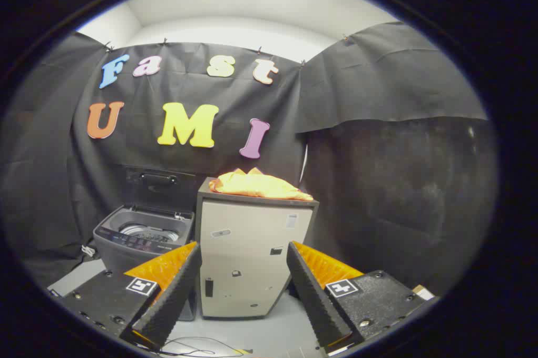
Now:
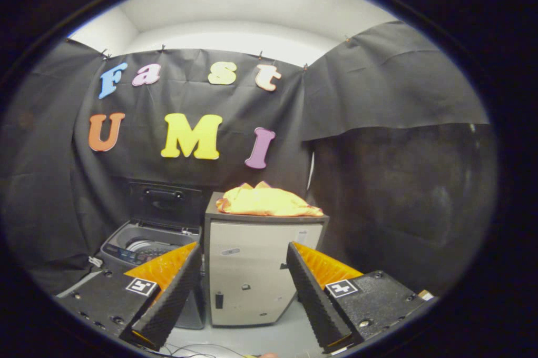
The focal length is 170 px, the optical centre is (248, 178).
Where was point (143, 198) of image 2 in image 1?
[137, 183]
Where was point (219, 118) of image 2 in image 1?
[216, 108]
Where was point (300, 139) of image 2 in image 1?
[294, 131]
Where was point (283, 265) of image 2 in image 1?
[273, 250]
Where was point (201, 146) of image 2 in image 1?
[196, 134]
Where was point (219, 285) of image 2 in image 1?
[210, 270]
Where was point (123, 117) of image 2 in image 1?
[122, 105]
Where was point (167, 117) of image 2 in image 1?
[165, 106]
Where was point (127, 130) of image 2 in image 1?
[125, 118]
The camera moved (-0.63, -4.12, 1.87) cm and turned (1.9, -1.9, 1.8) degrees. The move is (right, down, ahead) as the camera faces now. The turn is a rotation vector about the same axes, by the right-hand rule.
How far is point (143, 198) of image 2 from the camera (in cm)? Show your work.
Same point in image 1: (137, 183)
Lens distortion: too large to triangulate
Depth by eye ≈ 67.2 cm
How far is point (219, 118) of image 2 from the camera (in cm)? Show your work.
Same point in image 1: (216, 108)
Lens distortion: too large to triangulate
Depth by eye ≈ 97.6 cm
